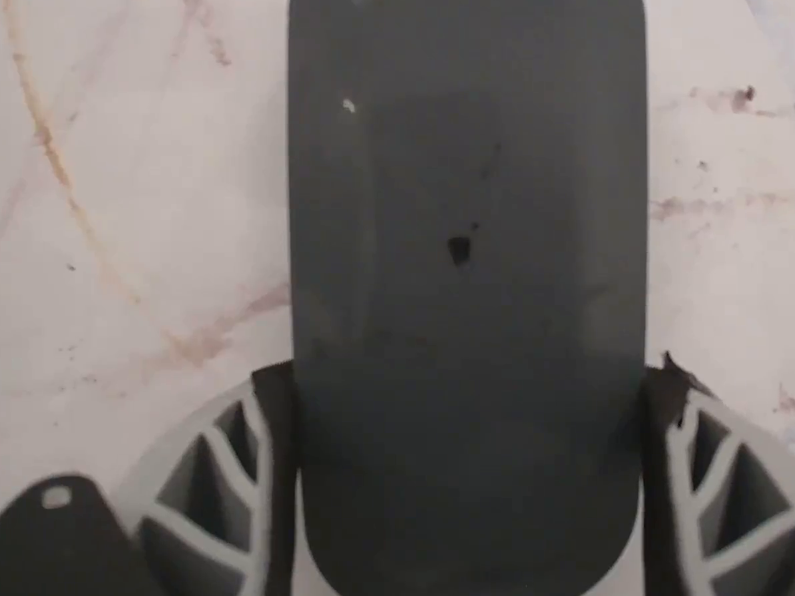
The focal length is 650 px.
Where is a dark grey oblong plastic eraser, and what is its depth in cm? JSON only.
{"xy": [465, 24], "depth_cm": 10.0}
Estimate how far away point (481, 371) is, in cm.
10.6
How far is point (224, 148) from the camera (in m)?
0.119
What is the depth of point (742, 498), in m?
0.088
